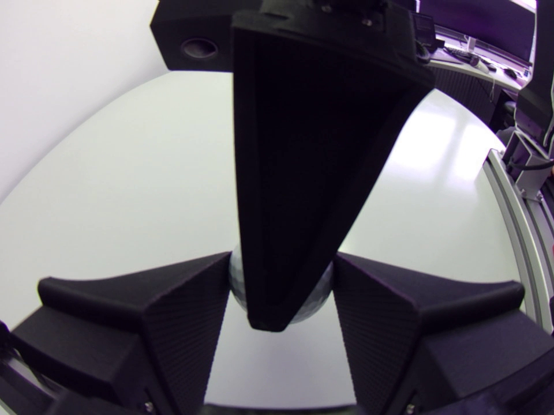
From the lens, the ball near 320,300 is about 12.4 centimeters away.
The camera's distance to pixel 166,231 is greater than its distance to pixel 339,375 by 10.4 centimeters.
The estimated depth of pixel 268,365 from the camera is 18.5 centimeters.
